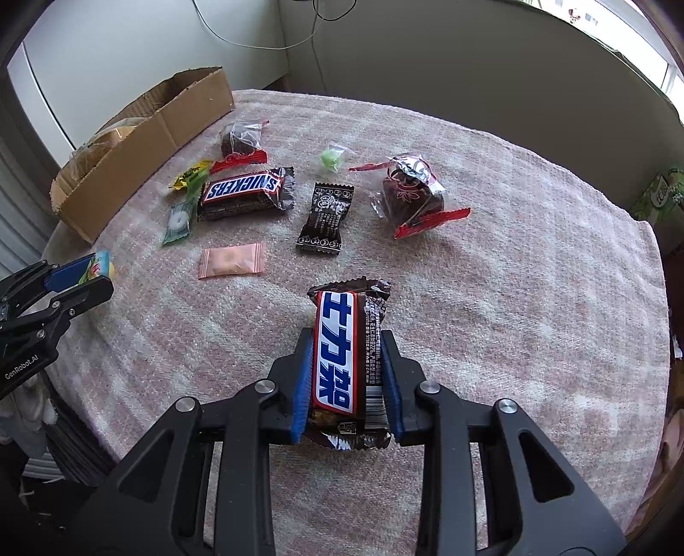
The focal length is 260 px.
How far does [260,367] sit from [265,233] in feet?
0.290

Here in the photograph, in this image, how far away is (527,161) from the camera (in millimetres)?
199

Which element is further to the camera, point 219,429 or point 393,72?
point 393,72

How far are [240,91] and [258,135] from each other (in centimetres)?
19.3

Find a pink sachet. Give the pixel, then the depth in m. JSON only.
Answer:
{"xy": [231, 265], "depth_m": 0.158}

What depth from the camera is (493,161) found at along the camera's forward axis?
0.198 m

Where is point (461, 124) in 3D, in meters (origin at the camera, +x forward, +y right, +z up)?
(0.543, 0.296, 0.367)

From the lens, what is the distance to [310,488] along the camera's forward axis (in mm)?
96

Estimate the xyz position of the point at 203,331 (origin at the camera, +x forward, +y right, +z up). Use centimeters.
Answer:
(13.9, -8.4, -3.7)

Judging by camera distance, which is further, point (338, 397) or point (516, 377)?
point (516, 377)

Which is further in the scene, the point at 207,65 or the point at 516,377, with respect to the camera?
the point at 207,65

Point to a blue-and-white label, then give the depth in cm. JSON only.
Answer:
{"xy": [337, 364], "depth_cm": 9.7}

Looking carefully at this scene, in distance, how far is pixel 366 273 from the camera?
0.506 feet

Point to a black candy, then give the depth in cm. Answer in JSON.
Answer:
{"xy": [325, 218], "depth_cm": 16.3}

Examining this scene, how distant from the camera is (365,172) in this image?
19.5 cm

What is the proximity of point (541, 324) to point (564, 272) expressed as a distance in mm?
53

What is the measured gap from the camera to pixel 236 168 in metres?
0.199

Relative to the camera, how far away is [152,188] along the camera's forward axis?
21.2cm

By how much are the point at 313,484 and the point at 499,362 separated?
4.62 inches

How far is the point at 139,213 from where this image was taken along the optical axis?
196mm
